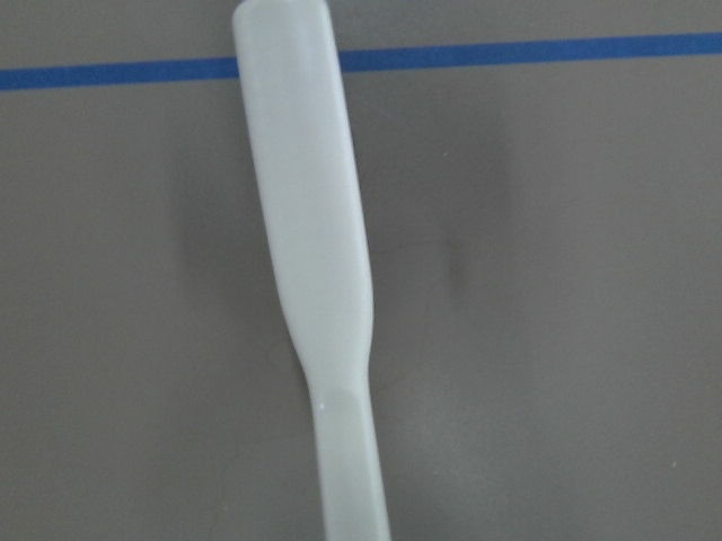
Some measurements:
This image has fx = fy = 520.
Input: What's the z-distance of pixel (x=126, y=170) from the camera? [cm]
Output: 25.2
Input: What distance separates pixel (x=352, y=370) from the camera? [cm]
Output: 23.2
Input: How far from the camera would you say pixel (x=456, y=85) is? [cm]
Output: 24.7
